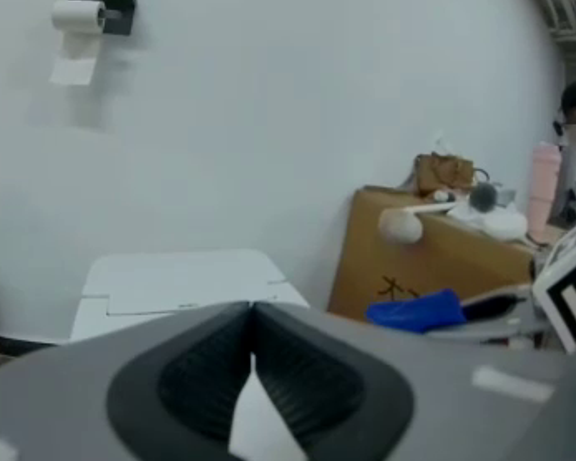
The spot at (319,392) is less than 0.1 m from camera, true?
yes

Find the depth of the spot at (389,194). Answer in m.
I'd estimate 0.857 m.

